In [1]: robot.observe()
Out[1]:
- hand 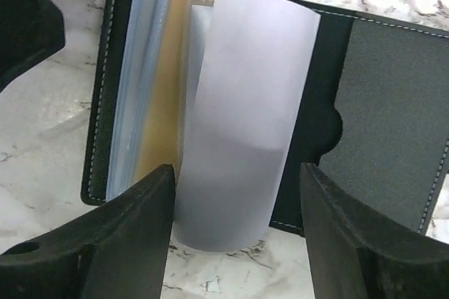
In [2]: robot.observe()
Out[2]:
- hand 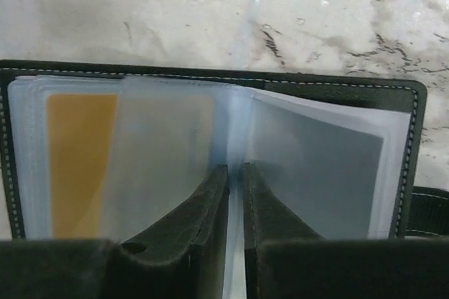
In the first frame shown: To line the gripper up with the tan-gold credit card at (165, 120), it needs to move 2.9 cm left.
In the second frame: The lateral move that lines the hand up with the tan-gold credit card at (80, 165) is 5.9 cm left.
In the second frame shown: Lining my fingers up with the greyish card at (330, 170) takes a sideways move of 3.4 cm right.
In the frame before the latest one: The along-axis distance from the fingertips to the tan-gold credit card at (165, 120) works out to 2.1 cm.
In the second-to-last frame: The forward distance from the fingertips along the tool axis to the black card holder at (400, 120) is 2.9 cm.
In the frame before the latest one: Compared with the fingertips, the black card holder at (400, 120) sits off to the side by 7.1 cm right.
